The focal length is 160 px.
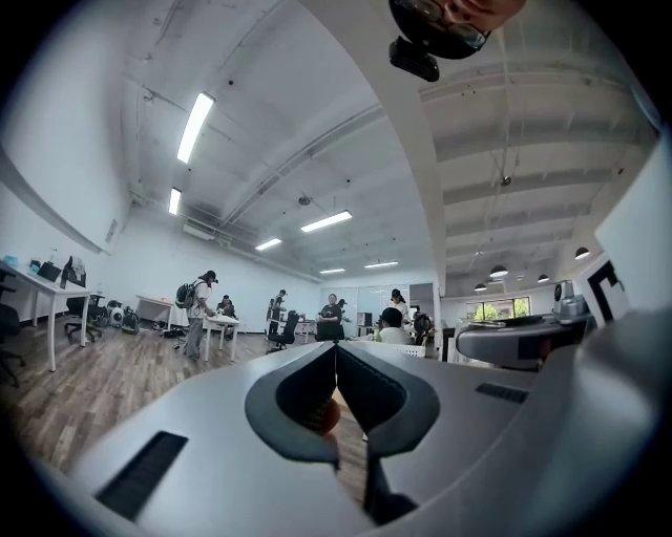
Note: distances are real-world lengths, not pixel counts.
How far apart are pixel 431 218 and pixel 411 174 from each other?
170.3cm

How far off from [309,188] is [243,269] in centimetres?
379.8

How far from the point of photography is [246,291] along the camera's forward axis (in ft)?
16.962

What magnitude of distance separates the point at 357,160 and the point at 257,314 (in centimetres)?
568.6

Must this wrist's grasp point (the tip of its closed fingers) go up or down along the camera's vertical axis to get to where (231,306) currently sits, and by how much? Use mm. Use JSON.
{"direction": "down", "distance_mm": 1217}

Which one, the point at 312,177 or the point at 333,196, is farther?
the point at 333,196

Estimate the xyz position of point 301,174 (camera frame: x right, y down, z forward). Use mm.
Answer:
(-658, -1810, 2885)

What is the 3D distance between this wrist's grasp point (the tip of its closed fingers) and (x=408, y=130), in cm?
118.2

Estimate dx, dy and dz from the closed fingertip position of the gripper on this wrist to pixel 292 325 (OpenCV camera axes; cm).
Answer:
(-103.5, 142.6, 351.8)

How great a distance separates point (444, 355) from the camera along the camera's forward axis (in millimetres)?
1089

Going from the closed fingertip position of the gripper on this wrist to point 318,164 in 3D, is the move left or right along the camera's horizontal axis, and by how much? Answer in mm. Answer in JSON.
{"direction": "left", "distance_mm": 307}

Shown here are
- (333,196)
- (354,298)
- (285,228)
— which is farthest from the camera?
(354,298)

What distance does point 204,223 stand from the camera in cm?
370.6

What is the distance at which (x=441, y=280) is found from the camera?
4.131m

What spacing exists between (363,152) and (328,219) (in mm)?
1366

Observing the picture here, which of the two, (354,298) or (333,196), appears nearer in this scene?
(333,196)

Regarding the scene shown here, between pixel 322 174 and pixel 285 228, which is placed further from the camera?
pixel 285 228

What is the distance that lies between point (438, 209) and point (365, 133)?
168.4 cm

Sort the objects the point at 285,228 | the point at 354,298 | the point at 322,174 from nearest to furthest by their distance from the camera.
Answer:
the point at 322,174 → the point at 285,228 → the point at 354,298

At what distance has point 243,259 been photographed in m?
5.236

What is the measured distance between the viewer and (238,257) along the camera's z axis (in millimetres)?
5122

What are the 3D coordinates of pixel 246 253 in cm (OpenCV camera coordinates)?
(-304.6, -39.9, 503.1)

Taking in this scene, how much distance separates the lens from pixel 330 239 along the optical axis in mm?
5579

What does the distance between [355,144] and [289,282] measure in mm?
5724

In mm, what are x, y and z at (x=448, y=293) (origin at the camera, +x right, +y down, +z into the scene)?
(4565, 1138, 5499)

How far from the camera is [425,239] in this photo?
191.53 inches

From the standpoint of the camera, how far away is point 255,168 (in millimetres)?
2521
